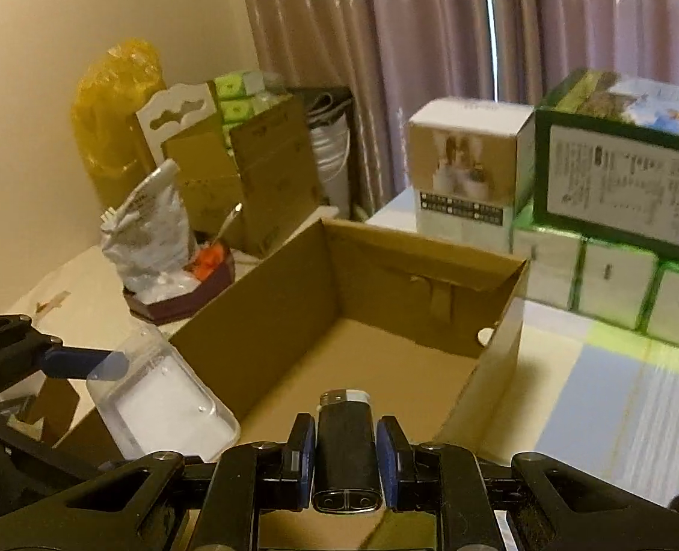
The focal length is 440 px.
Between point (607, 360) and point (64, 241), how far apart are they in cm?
167.2

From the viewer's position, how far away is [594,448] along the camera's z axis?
0.323 m

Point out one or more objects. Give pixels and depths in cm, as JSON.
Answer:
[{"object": "glossy black lighter", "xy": [344, 455], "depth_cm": 11.1}]

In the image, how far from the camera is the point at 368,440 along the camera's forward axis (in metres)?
0.117

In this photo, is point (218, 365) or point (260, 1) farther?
point (260, 1)

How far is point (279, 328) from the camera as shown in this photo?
436mm

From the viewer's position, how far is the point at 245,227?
1.221 m

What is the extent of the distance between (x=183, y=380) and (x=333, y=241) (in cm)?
25.7

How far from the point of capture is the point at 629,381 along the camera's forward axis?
36.9 centimetres

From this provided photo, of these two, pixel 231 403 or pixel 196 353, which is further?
pixel 231 403

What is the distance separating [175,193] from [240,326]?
2.839 ft

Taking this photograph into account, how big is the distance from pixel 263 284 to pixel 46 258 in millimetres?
1404

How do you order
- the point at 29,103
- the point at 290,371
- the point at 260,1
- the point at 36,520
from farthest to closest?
the point at 260,1 → the point at 29,103 → the point at 290,371 → the point at 36,520

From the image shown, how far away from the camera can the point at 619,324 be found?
429 millimetres

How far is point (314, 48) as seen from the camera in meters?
1.675

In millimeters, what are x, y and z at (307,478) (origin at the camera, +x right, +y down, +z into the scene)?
(-7, 45, 93)

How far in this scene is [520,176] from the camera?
0.470m

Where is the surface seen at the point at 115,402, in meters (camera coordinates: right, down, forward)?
(-0.123, 0.067, 0.218)
